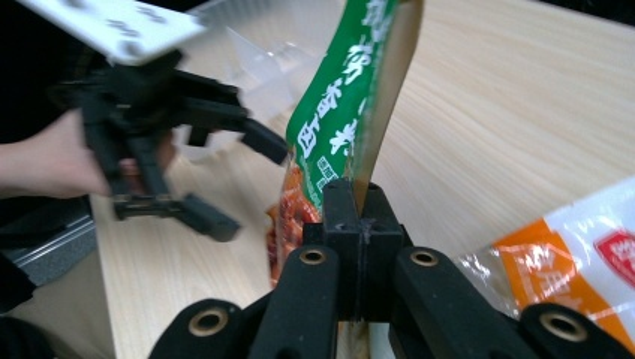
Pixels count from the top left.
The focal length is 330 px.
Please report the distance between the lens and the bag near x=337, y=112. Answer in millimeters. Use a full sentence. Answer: The bag near x=337, y=112 appears at a camera distance of 136 millimeters.
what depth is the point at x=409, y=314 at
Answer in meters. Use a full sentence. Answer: Seen from the camera, the point at x=409, y=314 lies at a depth of 0.068 meters.
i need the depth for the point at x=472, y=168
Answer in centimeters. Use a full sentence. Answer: In this image, the depth of the point at x=472, y=168 is roughly 28.5 centimeters.
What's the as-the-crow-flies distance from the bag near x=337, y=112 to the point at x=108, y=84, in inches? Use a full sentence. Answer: The segment joining the bag near x=337, y=112 and the point at x=108, y=84 has a length of 5.7 inches.
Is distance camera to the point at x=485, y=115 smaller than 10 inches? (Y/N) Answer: N.
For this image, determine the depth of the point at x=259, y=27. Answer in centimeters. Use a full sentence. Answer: Along the camera's viewing axis, the point at x=259, y=27 is 43.5 centimeters out.
